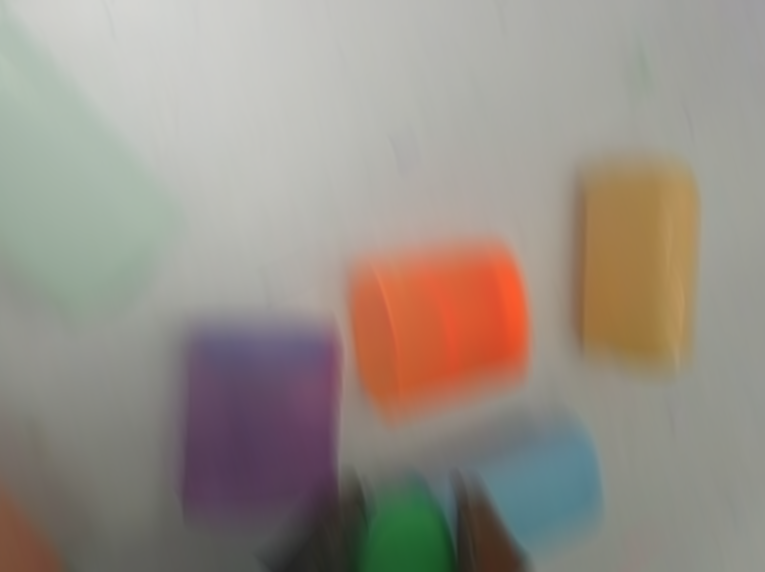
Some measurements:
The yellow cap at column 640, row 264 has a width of 25 mm.
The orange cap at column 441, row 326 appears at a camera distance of 153 mm.
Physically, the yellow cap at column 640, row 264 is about 42 mm in length.
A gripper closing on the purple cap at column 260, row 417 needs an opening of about 25 mm.
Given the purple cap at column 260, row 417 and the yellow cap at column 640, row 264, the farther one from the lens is the yellow cap.
